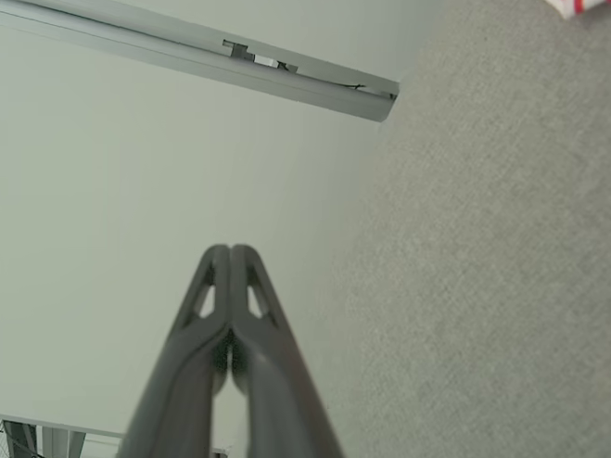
How far from the camera would you say the surface at (91, 24) is?
[a] 0.290 m
[b] 2.368 m
[c] 1.176 m
[d] 0.584 m
[d]
What's the camera depth reading for the surface at (479, 401)?
[a] 0.460 m
[b] 0.209 m
[c] 0.310 m
[d] 0.141 m
[b]
I want to know how far the surface at (65, 426) is from the camera.
[a] 1.116 m
[b] 0.516 m
[c] 0.238 m
[d] 0.110 m
[a]
How far is the surface at (550, 273) from me, looking through this camera?
[a] 0.192 m
[b] 0.414 m
[c] 0.282 m
[a]
How far off is the surface at (399, 299) from whoever took this picture?
[a] 0.181 m
[b] 0.292 m
[b]
